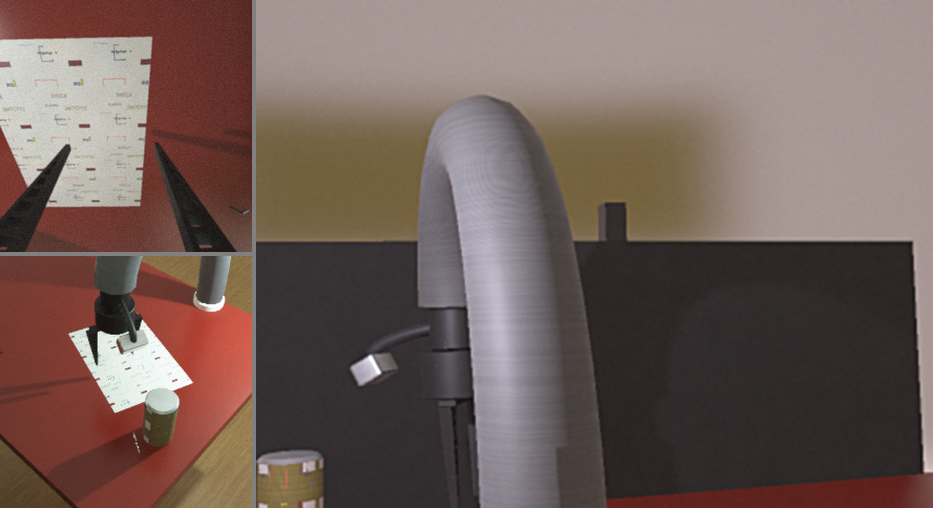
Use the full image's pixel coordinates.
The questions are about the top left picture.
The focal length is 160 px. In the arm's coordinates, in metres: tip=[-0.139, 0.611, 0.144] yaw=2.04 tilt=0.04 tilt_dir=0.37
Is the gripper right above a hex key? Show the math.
Hex key: pixel (242, 213)
Spot straight below the gripper: (114, 116)
Offset right in the picture: about 0.254 m
Offset up in the picture: about -0.224 m
Picture right, in the arm's axes = (cos(yaw), sin(yaw)) = (cos(2.04), sin(2.04)) = (-0.452, 0.892)
Picture up, in the arm's axes = (-sin(yaw), cos(yaw)) = (-0.892, -0.452)
Move = offset right * picture right + offset up * picture up = 0.254 * (-0.452, 0.892) + (-0.224) * (-0.892, -0.452) = (0.085, 0.328) m
Target = tip + move = (-0.139, 0.611) + (0.085, 0.328) = (-0.054, 0.939) m
Distance to move = sqrt(0.085^2 + 0.328^2) = 0.339 m
Lined up (within 0.02 m)? 0.339 >= 0.02, so no
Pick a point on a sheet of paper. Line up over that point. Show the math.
Sheet of paper: pixel (72, 110)
Spot straight below the gripper: (114, 116)
Offset right in the picture: about -0.057 m
Offset up in the picture: about 0.011 m
Picture right, in the arm's axes = (cos(yaw), sin(yaw)) = (cos(2.04), sin(2.04)) = (-0.452, 0.892)
Picture up, in the arm's axes = (-sin(yaw), cos(yaw)) = (-0.892, -0.452)
Move = offset right * picture right + offset up * picture up = -0.057 * (-0.452, 0.892) + 0.011 * (-0.892, -0.452) = (0.016, -0.056) m
Target = tip + move = (-0.139, 0.611) + (0.016, -0.056) = (-0.123, 0.555) m
Distance to move = sqrt(0.016^2 + (-0.056)^2) = 0.058 m
Lined up before the move (within 0.02 m)? 0.058 >= 0.02, so no
